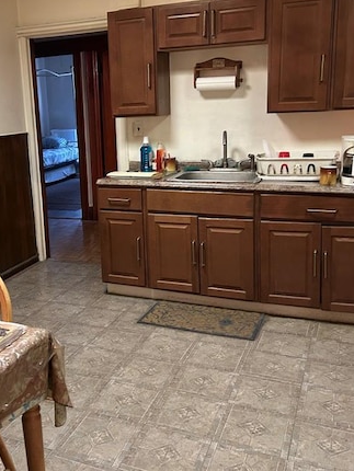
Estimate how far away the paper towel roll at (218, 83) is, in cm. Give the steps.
Edge pixels: (195, 84), (236, 82)
True size ≈ 30.4 cm
Size in the image = √((236 − 195)² + (84 − 82)²) = 41 px
Focal length ≈ 510 px
Depth = focal length × true size ÷ size in the image = 510 × 30.4 ÷ 41 = 378.1 cm
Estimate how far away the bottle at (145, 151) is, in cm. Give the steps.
Edge pixels: (146, 136), (146, 172)
True size ≈ 28.4 cm
Size in the image = 172 − 136 = 36 px
Depth = focal length × true size ÷ size in the image = 510 × 28.4 ÷ 36 = 402.3 cm
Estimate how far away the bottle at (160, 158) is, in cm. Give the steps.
Edge pixels: (161, 144), (159, 172)
True size ≈ 22.4 cm
Size in the image = √((161 − 159)² + (172 − 144)²) = 28 px
Depth = focal length × true size ÷ size in the image = 510 × 22.4 ÷ 28 = 408.0 cm
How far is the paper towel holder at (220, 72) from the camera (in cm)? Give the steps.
Edge pixels: (193, 74), (241, 74)
True size ≈ 35.4 cm
Size in the image = 241 − 193 = 48 px
Depth = focal length × true size ÷ size in the image = 510 × 35.4 ÷ 48 = 376.1 cm
